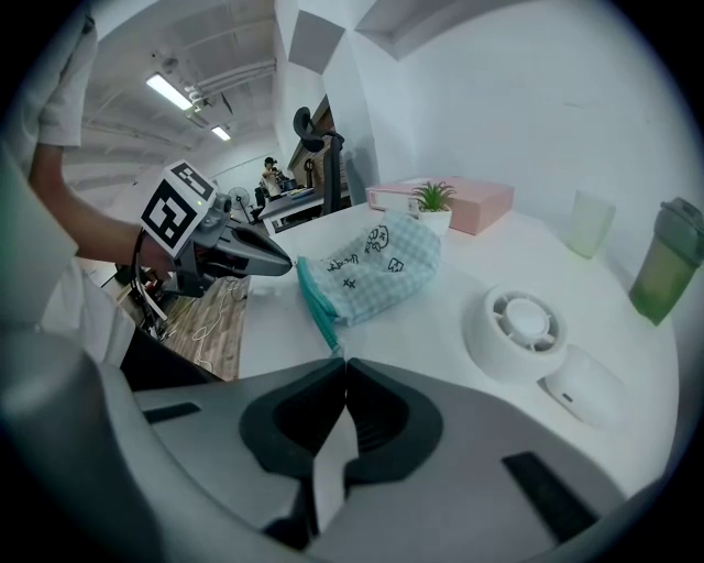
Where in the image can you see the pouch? (x=380, y=265)
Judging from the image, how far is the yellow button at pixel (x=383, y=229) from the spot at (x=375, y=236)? I don't see any yellow button in this image.
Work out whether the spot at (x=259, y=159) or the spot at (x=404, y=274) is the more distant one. Between the spot at (x=404, y=274) and the spot at (x=259, y=159), the one that lies farther from the camera is the spot at (x=259, y=159).
